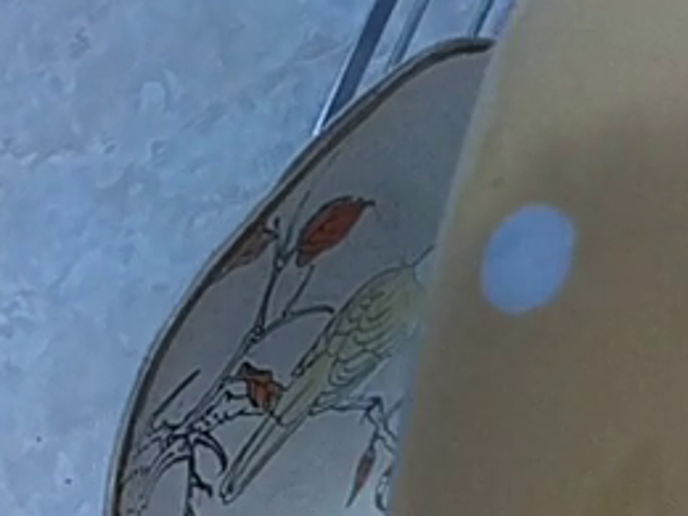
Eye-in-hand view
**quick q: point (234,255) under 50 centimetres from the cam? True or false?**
true

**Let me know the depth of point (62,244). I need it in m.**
It's roughly 0.430 metres from the lens.

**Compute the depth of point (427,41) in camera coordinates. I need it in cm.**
38.2 centimetres or so.

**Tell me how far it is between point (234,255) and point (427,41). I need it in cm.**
About 21.5 centimetres, straight-line.

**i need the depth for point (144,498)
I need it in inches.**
It's 7.9 inches away.

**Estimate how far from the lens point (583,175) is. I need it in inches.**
It's 2.8 inches away.

